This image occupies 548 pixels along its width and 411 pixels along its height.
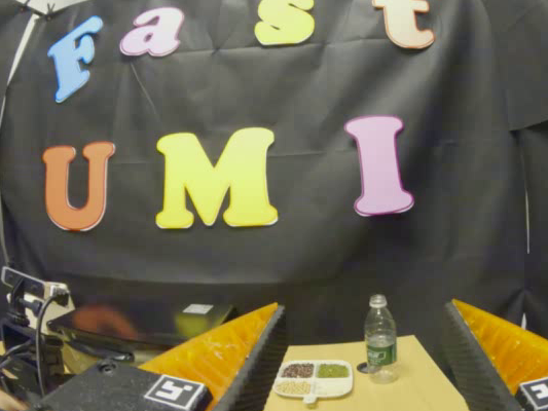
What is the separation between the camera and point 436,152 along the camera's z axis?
2.748 feet

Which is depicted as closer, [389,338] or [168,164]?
[389,338]

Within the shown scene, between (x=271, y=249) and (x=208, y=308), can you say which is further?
(x=271, y=249)

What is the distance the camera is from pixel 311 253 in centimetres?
88.1

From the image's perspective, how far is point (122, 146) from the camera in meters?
0.935

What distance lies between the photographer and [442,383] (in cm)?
49.8

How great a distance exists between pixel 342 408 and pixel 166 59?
1141 millimetres

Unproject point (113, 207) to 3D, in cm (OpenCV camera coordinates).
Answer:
(-49.0, 1.5, 91.8)

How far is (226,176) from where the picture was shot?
3.031 ft

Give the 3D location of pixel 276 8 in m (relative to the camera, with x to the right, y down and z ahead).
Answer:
(-0.037, -0.711, 0.903)

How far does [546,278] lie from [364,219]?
56.1 centimetres

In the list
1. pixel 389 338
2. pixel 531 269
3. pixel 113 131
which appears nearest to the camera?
pixel 389 338

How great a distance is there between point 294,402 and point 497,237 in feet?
2.418

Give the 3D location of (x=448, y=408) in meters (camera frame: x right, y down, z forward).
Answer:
(0.262, 0.413, 0.413)

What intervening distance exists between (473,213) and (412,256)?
0.226 metres

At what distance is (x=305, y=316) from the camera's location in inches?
34.71

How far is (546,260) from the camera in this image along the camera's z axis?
0.666 metres

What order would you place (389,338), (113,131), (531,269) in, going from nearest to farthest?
1. (389,338)
2. (531,269)
3. (113,131)

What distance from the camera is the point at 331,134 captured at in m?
0.883

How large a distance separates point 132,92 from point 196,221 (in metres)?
0.505

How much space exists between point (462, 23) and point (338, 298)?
1062mm

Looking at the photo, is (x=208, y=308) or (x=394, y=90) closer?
(x=208, y=308)

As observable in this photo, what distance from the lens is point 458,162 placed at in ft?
2.692
